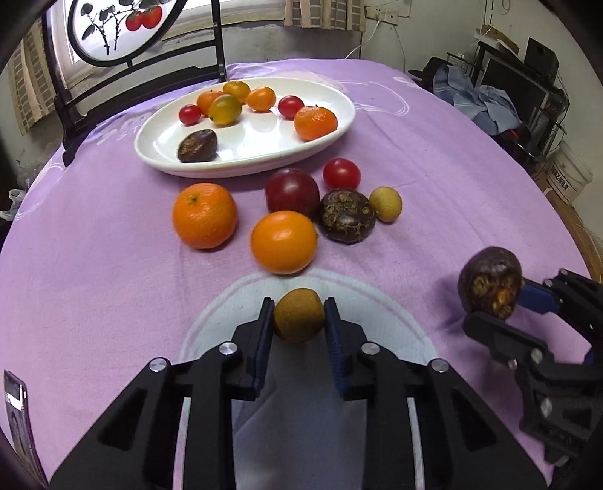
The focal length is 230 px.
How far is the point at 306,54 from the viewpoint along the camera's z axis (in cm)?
78.7

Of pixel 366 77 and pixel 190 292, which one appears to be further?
pixel 366 77

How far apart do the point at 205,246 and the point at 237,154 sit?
11.1 centimetres

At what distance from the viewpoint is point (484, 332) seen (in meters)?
0.085

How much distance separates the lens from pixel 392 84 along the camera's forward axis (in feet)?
1.159

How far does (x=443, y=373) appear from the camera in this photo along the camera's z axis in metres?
0.059

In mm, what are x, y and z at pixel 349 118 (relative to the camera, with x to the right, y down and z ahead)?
(51, -130, 202)

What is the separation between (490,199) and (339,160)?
0.185m

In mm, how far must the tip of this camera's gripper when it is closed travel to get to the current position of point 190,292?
69

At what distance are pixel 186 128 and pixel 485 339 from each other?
35.6 cm

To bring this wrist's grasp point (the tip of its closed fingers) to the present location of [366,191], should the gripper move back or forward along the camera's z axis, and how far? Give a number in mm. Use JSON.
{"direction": "forward", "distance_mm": 60}

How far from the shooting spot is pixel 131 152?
229 millimetres

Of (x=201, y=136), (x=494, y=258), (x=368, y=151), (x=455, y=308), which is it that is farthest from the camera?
(x=368, y=151)

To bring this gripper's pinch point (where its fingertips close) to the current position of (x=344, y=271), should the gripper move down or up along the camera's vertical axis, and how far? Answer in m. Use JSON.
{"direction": "up", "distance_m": 0.020}

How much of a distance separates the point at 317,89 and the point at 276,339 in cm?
31.3

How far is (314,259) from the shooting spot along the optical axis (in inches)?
5.99

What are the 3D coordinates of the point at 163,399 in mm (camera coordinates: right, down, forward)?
(-41, 46, 51)

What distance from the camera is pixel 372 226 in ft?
0.510

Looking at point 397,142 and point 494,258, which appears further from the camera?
point 397,142

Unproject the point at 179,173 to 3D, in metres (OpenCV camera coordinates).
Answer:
(-0.098, -0.062, 0.167)

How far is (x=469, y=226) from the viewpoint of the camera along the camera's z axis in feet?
0.562

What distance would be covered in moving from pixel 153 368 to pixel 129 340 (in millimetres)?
85

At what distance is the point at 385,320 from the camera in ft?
0.424

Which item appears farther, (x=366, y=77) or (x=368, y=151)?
(x=366, y=77)

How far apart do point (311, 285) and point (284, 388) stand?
0.064 meters

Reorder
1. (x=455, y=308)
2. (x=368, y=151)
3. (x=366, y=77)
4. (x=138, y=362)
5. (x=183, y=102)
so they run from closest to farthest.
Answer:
(x=138, y=362)
(x=455, y=308)
(x=368, y=151)
(x=183, y=102)
(x=366, y=77)

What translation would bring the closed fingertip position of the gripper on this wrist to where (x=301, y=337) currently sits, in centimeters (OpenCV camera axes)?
(0.2, 0.8, -2.4)
